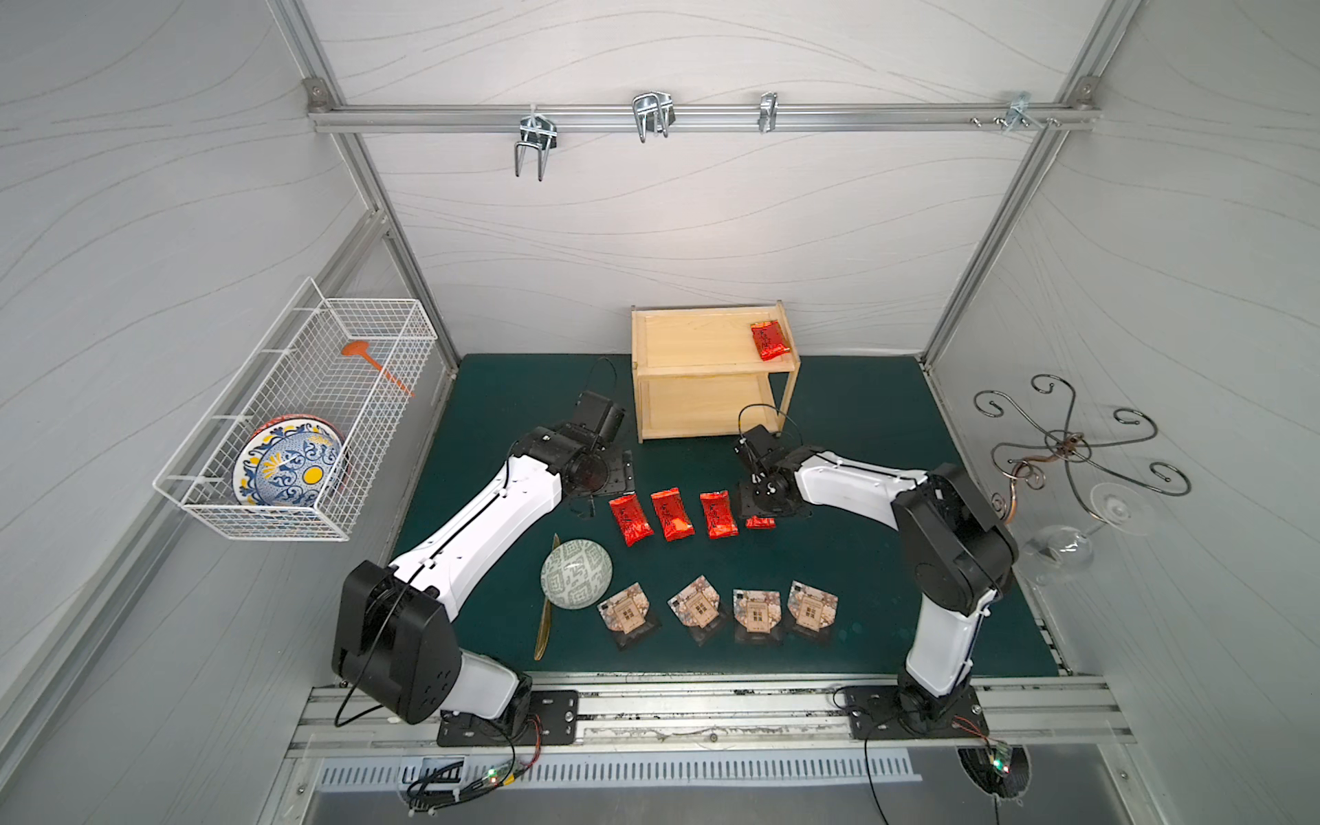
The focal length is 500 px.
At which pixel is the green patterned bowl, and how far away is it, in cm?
(575, 575), 88.3 cm
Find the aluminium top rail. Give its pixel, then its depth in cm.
(683, 117), 80.0 cm
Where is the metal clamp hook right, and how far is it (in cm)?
(1019, 113), 78.0 cm
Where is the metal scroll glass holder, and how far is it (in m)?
(1050, 405), 0.729 m
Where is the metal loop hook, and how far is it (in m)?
(656, 107), 0.778 m
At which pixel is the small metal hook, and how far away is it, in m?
(768, 118), 0.796 m
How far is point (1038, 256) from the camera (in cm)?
92.1
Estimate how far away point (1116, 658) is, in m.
0.76
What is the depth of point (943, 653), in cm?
59.6
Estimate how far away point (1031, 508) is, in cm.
77.7
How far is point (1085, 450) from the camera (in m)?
0.68
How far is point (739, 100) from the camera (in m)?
0.83
